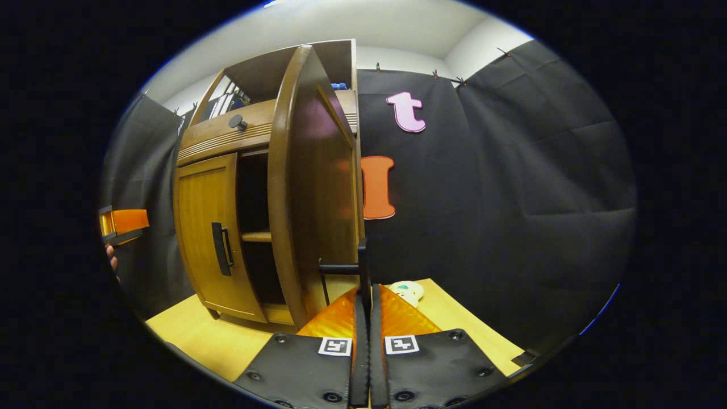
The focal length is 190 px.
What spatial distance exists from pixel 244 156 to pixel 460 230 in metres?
0.974

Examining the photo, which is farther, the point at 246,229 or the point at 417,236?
the point at 417,236

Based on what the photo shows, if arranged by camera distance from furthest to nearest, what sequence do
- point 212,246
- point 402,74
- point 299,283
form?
point 402,74 > point 212,246 > point 299,283

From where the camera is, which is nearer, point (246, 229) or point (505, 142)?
point (246, 229)

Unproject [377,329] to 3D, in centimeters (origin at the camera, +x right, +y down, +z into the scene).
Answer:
(0.6, 6.8, 7.1)

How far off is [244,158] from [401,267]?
0.832 m

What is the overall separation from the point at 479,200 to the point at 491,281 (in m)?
0.529

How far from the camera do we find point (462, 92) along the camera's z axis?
33.15 inches

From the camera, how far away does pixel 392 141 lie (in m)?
0.816

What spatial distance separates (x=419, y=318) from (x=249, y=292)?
0.458 meters

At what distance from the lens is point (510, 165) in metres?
0.675

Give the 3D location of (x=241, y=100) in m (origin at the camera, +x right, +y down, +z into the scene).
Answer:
(-0.472, -0.472, 0.454)

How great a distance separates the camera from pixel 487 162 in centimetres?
81.2

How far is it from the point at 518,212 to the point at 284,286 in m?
0.985

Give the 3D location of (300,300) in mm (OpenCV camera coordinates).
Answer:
(-42, 69, 102)

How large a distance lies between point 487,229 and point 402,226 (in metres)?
0.492

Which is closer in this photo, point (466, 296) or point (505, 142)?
point (505, 142)

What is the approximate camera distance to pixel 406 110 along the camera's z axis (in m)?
0.806

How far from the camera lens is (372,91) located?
0.801 metres

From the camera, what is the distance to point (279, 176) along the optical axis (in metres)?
0.100

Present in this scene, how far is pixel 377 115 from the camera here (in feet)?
2.629

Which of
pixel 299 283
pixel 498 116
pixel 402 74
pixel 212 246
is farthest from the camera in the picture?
pixel 402 74

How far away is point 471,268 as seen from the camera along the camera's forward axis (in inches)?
33.44
